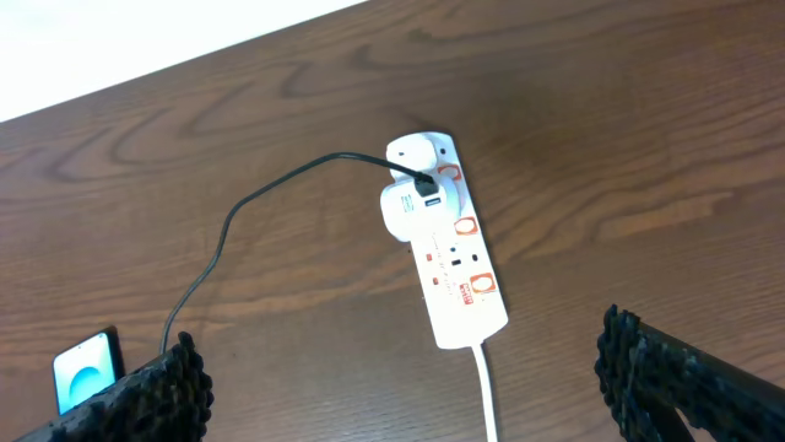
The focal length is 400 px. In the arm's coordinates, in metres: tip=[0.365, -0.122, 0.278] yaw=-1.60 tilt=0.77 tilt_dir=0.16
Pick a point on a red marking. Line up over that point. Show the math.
Red marking: at (464, 286)
Going straight down, the gripper lands at: (444, 356)
Gap right in the picture ≈ 0.020 m
Gap up in the picture ≈ 0.059 m
Picture right, in the arm's axes = (cos(yaw), sin(yaw)) = (cos(-1.60), sin(-1.60)) = (-0.029, -1.000)
Picture up, in the arm's axes = (-sin(yaw), cos(yaw)) = (1.000, -0.029)
Move = gap right × picture right + gap up × picture up = 0.020 × (-0.029, -1.000) + 0.059 × (1.000, -0.029) = (0.058, -0.022) m
New position = tip + move = (0.365, -0.122) + (0.058, -0.022) = (0.423, -0.144) m
Distance to move = √(0.058² + (-0.022)²) = 0.062 m
Already lined up (within 0.02 m)? 0.062 ≥ 0.02, so no
